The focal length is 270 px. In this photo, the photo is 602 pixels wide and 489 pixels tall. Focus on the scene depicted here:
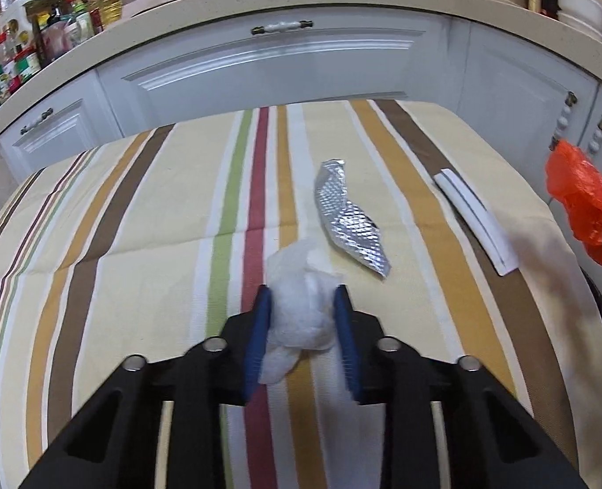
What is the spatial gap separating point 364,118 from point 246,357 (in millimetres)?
262

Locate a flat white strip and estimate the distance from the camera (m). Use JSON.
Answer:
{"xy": [477, 222], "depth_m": 0.151}

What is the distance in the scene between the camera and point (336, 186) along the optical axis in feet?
0.534

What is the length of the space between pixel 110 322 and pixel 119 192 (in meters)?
0.143

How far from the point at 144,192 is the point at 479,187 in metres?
0.288

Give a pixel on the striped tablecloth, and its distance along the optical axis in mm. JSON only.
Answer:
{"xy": [126, 229], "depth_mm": 187}

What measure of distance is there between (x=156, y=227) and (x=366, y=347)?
0.172 metres

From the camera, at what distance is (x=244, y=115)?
0.954 feet

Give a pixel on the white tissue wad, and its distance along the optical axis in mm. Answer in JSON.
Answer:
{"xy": [301, 308], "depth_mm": 110}

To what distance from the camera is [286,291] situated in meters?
0.115

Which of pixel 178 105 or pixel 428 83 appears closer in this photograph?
pixel 178 105

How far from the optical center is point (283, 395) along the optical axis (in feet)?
0.359

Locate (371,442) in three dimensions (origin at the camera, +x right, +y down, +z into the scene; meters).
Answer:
(0.029, 0.086, 0.091)

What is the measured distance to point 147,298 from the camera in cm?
14.6

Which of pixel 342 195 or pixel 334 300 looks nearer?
pixel 334 300

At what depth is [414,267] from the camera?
0.145 meters

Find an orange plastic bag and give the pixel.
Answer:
[589,202]

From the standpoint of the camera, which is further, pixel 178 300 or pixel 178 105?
pixel 178 105

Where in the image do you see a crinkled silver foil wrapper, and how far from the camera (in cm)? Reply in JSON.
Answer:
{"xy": [349, 222], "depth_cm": 15.3}

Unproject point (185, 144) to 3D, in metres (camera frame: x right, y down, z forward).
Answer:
(-0.126, -0.106, 0.262)

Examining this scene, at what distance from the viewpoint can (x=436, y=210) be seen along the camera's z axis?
0.170 m

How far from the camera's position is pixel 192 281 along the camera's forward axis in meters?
0.152
